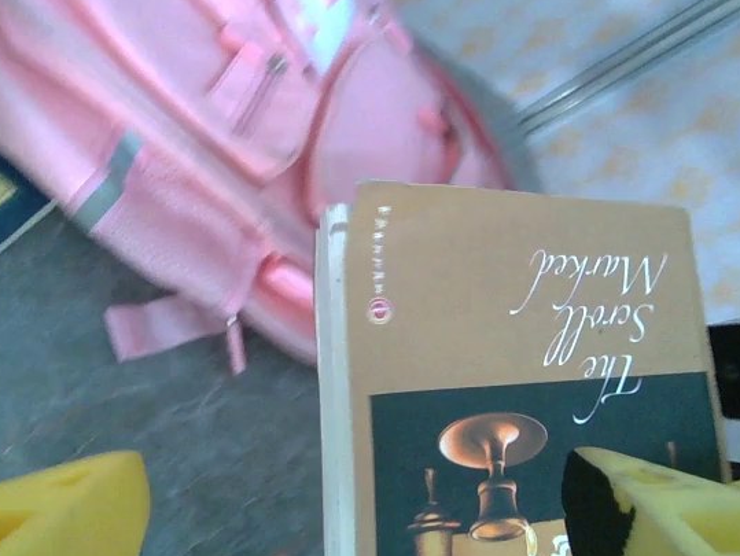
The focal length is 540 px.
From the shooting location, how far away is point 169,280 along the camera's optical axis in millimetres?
244

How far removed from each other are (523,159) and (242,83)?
0.551m

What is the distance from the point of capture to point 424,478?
159 mm

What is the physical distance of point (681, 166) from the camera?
2.342ft

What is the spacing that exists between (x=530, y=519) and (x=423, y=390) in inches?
2.13

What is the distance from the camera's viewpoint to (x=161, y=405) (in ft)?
0.849

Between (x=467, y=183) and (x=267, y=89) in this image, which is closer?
(x=267, y=89)

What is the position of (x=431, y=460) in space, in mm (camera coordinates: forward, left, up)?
(161, -18, -54)

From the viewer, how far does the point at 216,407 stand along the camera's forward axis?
0.281 meters

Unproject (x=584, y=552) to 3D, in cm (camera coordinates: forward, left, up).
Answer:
(8.7, -3.4, -4.4)

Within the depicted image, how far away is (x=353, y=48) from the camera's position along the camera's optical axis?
410mm

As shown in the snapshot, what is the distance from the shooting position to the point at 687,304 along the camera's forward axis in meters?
0.205

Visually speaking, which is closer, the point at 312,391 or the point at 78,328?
the point at 78,328

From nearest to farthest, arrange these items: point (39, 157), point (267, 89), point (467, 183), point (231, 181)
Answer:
point (39, 157) → point (231, 181) → point (267, 89) → point (467, 183)

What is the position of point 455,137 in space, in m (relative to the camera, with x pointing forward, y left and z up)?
(0.455, -0.071, 0.117)

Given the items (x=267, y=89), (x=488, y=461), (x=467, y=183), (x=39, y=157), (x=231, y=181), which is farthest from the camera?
(x=467, y=183)

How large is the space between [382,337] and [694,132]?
71.6 cm

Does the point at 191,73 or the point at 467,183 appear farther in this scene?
the point at 467,183

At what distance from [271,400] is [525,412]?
17.2 cm

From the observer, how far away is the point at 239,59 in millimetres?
304

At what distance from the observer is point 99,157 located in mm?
226

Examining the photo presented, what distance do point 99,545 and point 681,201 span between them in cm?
78.2

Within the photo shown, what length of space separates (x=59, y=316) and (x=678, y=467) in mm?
258
